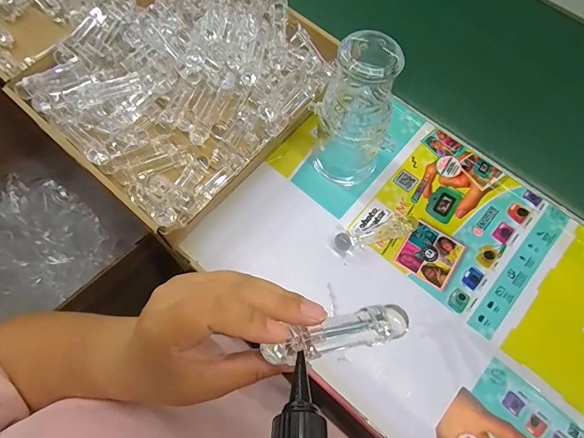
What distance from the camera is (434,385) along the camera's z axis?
0.385 metres

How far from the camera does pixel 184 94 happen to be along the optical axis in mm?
485

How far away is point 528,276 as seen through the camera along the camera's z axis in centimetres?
42.2

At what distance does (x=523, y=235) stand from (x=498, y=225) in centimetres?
2.9

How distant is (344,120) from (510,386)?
31.2 centimetres

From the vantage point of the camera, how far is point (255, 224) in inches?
17.27

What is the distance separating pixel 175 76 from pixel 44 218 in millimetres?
457

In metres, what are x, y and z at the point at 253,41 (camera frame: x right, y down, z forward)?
(-0.047, -0.217, 0.468)

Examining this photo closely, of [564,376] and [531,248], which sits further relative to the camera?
[531,248]

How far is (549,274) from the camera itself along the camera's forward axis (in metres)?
0.425

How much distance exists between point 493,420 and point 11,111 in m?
0.884

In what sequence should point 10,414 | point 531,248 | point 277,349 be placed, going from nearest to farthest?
point 277,349, point 10,414, point 531,248

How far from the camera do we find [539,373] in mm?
391

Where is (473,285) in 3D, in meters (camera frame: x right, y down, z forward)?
(0.200, 0.073, 0.421)

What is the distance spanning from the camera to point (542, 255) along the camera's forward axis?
0.431 meters

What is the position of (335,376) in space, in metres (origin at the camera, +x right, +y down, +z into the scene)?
(0.045, 0.161, 0.391)

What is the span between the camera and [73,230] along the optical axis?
0.701 meters

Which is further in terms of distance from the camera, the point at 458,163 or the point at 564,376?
the point at 458,163

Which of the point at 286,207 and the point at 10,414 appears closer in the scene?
the point at 10,414

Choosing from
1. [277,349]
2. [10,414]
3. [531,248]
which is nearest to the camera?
[277,349]

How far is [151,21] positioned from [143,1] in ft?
0.274

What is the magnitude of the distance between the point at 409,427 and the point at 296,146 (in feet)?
1.094

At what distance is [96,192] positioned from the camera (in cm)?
81.5
